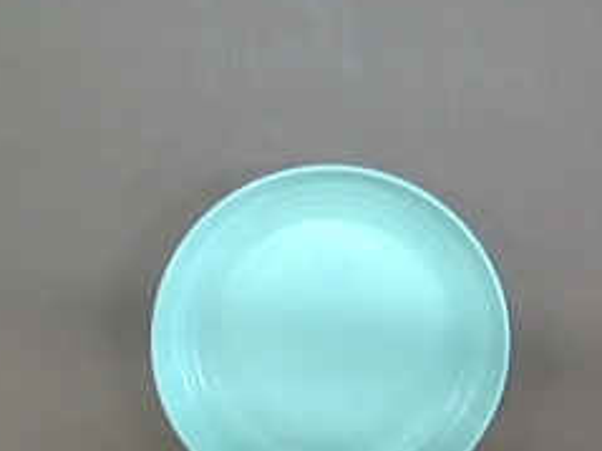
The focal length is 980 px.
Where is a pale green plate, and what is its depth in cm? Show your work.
Position in the image: (333, 338)
Edges: (149, 341), (510, 341)
Size in pixels = 510 - 149 = 361 px
Real size ~ 20.0 cm
Distance = focal length * real size / size in pixels = 980 * 20.0 / 361 = 54.3 cm
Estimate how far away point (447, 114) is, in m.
0.551
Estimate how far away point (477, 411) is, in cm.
55.5
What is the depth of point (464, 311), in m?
0.556
